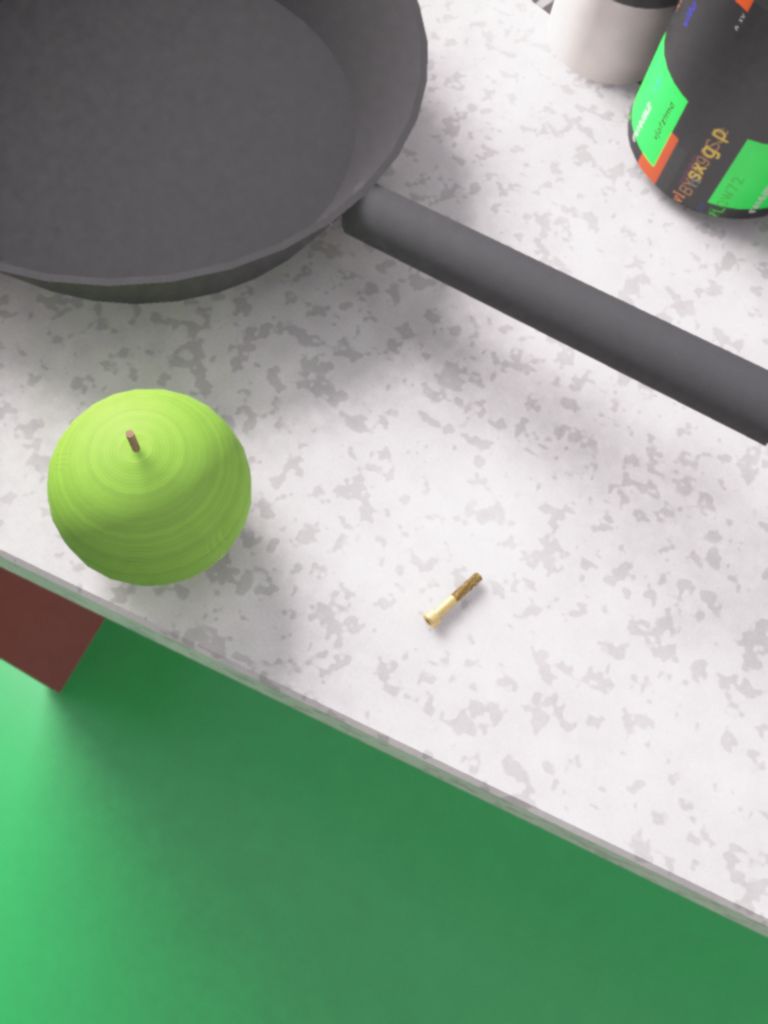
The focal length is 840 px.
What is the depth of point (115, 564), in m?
0.258
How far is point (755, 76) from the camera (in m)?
0.313
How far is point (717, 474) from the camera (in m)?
0.335
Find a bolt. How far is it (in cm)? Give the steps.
Location: (451, 600)
Endpoints: (426, 622), (482, 577)
Size in pixels = √((482 - 426)² + (622 - 577)²) = 72 px
Real size ≈ 2.7 cm
Depth = focal length · real size / size in pixels = 840 · 2.7 / 72 = 31.5 cm
